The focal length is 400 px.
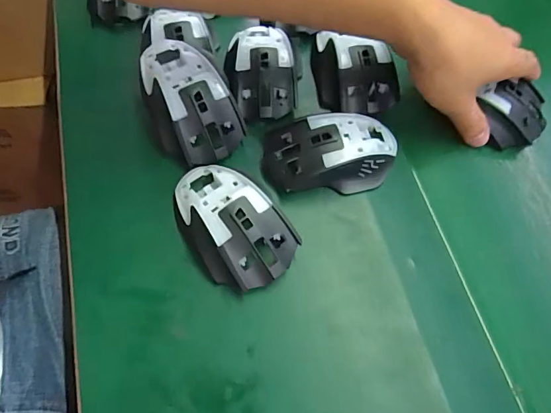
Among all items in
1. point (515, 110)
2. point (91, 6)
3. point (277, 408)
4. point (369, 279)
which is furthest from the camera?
point (91, 6)

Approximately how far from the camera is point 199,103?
333 mm

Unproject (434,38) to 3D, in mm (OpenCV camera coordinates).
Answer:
(114, -120, 289)

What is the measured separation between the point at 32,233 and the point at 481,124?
0.448m

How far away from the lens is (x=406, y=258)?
334mm

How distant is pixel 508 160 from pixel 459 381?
0.216m

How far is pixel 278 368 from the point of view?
0.965 feet

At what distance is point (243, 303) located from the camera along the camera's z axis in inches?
12.43

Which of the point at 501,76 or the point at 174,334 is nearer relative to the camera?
the point at 174,334

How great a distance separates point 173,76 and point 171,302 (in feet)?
0.607

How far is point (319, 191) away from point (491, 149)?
180mm

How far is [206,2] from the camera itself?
0.271m

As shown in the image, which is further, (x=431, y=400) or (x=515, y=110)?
(x=515, y=110)

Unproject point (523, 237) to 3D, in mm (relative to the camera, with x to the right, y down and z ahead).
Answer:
(216, 27, 353)

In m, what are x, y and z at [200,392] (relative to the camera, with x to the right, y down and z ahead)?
(-0.053, 0.131, 0.286)

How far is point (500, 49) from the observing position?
329 mm

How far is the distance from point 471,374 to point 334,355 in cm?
10.0

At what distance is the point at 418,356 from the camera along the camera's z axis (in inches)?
11.75

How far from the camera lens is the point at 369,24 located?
28.9 cm

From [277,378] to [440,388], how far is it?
117mm

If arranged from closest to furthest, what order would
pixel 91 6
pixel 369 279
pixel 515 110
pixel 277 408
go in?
pixel 277 408 < pixel 369 279 < pixel 515 110 < pixel 91 6

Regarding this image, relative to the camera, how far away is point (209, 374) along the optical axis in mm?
291
